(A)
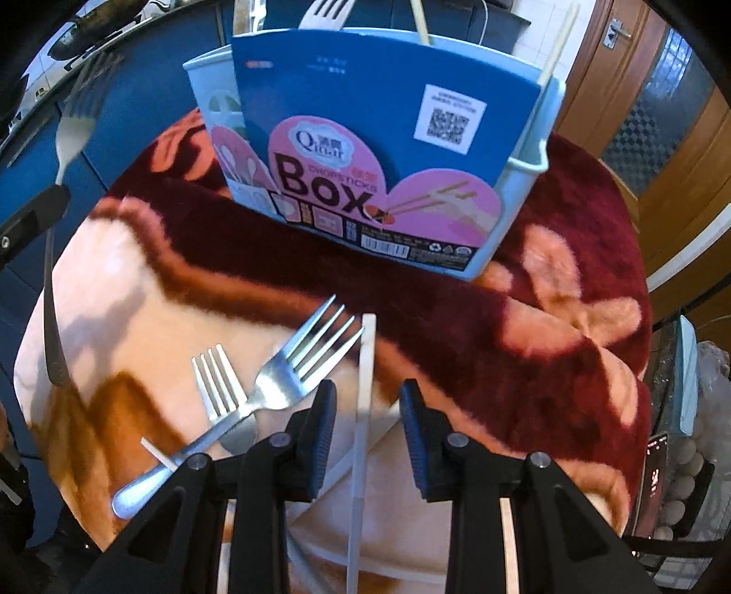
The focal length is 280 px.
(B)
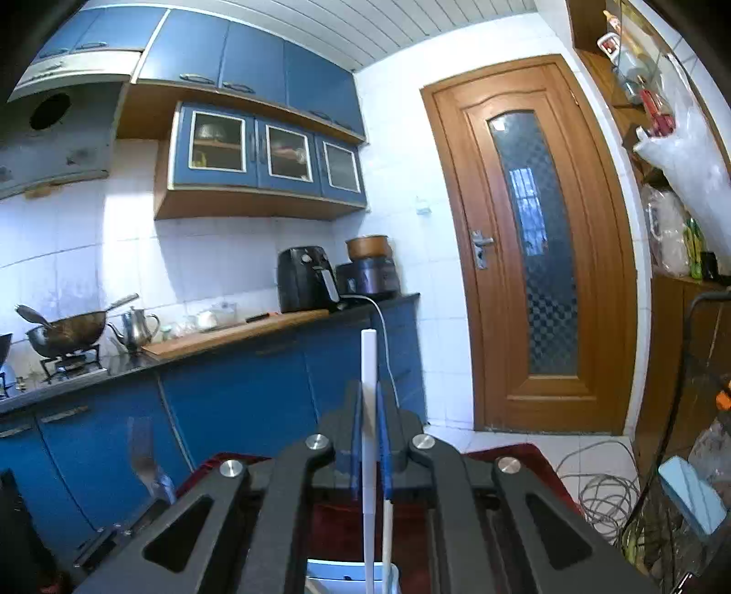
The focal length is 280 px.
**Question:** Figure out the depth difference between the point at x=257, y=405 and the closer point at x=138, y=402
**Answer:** approximately 27.0 centimeters

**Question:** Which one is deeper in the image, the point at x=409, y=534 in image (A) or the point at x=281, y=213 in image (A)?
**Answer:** the point at x=281, y=213 in image (A)

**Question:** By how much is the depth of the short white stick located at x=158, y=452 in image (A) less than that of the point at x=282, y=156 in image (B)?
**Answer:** 97.2 centimeters

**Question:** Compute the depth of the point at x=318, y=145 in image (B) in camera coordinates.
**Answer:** approximately 125.6 centimeters

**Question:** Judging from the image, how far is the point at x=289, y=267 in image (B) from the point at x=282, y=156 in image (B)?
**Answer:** approximately 52.1 centimeters

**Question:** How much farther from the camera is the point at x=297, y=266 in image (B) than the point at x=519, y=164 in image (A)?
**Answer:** 106.4 centimeters

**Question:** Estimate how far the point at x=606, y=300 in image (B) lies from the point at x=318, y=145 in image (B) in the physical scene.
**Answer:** approximately 158.8 centimeters

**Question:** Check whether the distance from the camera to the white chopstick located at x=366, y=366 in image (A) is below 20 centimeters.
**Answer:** yes

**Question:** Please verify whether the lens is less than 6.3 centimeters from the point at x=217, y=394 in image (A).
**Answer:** no

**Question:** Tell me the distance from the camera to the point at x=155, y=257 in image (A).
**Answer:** approximately 15.7 centimeters

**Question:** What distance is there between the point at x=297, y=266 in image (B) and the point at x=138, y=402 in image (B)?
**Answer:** approximately 82.7 centimeters

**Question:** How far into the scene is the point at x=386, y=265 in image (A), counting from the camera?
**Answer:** approximately 15.9 centimeters

